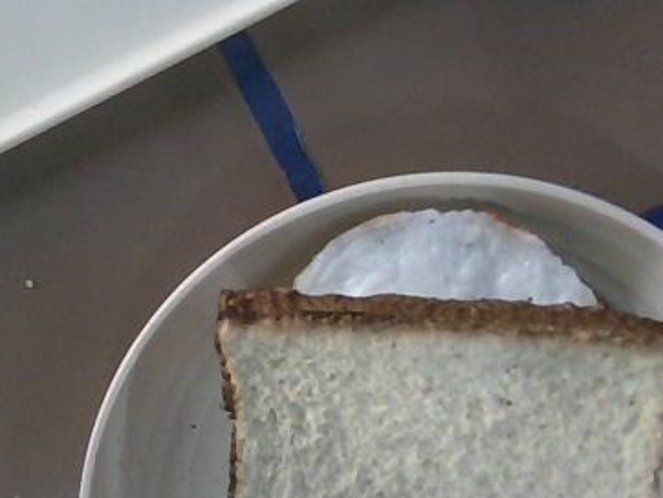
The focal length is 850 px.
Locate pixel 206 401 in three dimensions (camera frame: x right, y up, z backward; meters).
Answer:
(-0.036, -0.044, -0.243)

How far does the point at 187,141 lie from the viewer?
24.4 centimetres

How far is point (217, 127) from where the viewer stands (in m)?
0.24

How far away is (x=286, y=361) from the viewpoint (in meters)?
0.20

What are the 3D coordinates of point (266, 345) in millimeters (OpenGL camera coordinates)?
(-15, -23, -199)

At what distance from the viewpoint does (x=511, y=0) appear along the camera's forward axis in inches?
9.57

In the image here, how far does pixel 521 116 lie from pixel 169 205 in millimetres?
104

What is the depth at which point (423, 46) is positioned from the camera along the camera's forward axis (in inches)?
9.60

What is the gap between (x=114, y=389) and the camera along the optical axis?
8.76 inches

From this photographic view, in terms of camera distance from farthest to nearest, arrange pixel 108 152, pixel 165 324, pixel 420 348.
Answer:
1. pixel 108 152
2. pixel 165 324
3. pixel 420 348

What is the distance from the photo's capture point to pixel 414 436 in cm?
20.7

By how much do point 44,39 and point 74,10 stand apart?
0.46 inches

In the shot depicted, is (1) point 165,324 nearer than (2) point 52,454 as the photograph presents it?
Yes

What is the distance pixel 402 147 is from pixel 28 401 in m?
0.14

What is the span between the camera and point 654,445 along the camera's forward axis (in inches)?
8.13

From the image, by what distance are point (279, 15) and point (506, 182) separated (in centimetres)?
7.9

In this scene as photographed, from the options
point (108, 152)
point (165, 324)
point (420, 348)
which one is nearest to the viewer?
point (420, 348)

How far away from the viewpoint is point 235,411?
20.5 centimetres

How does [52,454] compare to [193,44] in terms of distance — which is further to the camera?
[52,454]

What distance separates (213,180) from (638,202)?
0.12 meters

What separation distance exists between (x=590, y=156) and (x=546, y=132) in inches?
0.56

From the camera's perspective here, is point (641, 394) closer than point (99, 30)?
Yes

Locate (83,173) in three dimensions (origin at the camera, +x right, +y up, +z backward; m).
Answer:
(-0.073, 0.022, -0.244)
